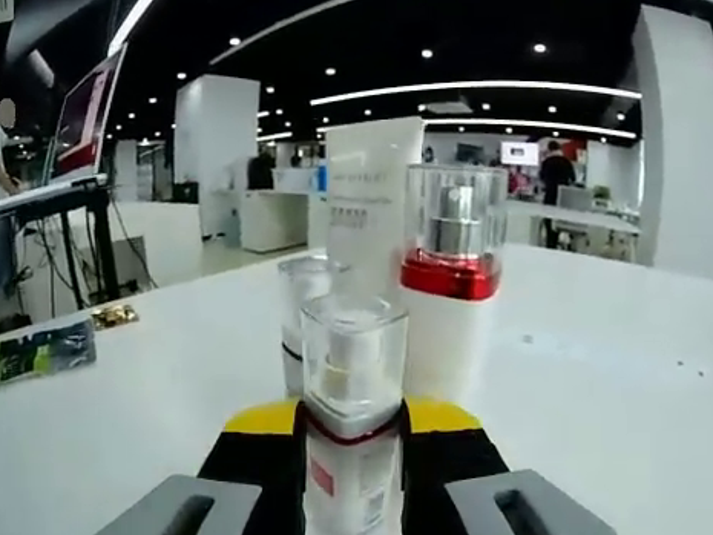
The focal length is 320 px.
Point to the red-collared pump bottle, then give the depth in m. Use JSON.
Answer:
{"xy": [448, 290], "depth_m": 0.116}

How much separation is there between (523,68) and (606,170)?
87.30 inches

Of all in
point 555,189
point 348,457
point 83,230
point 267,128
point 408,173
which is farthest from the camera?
point 267,128

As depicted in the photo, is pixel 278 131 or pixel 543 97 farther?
pixel 278 131

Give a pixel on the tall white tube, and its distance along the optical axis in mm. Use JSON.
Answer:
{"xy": [371, 198], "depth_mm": 144}

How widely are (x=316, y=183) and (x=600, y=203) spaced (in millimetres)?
3618

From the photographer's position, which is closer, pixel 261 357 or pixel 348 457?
pixel 348 457

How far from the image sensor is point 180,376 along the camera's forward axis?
0.836 ft

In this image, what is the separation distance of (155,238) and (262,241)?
6.503ft

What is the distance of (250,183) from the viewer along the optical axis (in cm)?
356.6

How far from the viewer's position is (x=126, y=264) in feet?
5.665

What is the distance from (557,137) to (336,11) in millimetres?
3997

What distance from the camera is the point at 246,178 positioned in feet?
12.460

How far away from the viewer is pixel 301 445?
84mm

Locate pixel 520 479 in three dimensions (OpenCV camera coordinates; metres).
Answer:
(0.039, 0.051, 0.058)

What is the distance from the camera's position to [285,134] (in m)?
5.357

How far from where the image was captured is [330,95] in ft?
16.106

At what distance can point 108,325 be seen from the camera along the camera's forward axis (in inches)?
12.30

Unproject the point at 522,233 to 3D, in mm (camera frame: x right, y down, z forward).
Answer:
(1074, -214, 1905)

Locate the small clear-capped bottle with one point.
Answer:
(302, 301)
